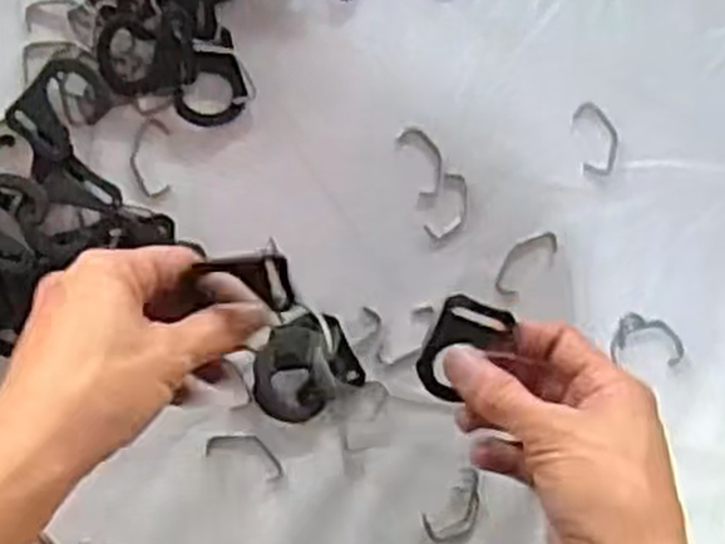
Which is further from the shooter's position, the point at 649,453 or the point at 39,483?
the point at 649,453

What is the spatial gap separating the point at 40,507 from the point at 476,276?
0.250 metres

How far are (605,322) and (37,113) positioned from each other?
294 mm

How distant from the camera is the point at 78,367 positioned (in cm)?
32.0

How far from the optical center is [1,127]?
43.5 centimetres

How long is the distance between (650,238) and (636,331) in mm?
47

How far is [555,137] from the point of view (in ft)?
1.633

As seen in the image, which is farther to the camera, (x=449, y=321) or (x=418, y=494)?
(x=418, y=494)

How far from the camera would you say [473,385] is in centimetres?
40.6

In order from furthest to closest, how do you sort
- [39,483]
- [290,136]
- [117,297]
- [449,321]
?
1. [290,136]
2. [449,321]
3. [117,297]
4. [39,483]

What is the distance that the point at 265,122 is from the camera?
1.517 ft

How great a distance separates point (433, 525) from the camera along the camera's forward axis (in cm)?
48.5

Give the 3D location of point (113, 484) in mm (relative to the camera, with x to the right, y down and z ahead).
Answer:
(-115, 98, 446)

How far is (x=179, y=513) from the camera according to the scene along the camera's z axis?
457 mm

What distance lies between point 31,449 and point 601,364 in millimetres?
230

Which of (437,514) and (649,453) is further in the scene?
(437,514)

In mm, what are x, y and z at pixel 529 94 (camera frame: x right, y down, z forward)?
(82, -87, 492)

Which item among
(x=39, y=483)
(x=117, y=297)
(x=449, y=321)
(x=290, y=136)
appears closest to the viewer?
(x=39, y=483)

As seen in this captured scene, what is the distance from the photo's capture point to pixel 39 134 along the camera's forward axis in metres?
0.437

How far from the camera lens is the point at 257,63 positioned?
1.507 feet

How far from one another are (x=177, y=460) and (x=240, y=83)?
179 mm

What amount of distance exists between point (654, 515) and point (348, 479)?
16.4 centimetres

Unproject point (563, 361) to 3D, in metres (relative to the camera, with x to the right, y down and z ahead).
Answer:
(0.084, 0.038, 0.421)
